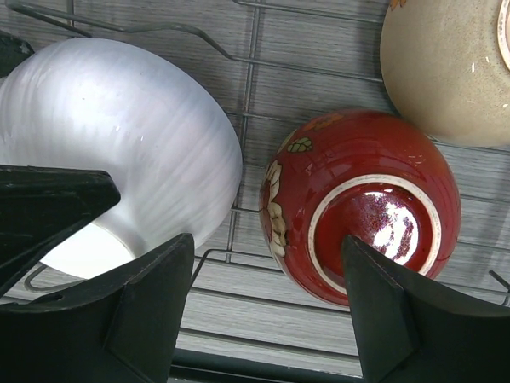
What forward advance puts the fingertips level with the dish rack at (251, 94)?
11.1 centimetres

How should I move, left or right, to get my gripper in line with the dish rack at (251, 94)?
left

